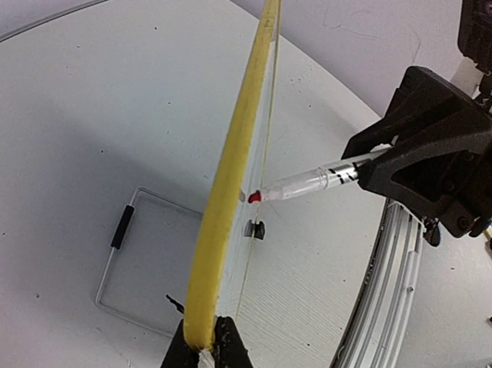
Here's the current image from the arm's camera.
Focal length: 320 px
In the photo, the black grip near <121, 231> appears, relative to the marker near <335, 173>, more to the left.
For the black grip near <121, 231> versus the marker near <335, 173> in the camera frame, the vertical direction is down.
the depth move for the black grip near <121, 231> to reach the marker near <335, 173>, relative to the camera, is closer
